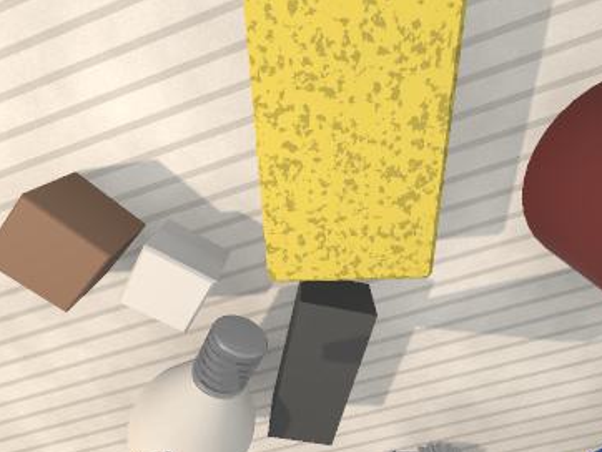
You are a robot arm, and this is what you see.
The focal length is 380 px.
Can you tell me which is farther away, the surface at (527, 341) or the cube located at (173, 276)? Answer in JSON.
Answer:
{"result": "surface at (527, 341)"}
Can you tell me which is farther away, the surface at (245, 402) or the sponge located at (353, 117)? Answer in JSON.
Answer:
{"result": "surface at (245, 402)"}
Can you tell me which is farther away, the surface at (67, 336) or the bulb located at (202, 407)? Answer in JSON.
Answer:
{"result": "surface at (67, 336)"}
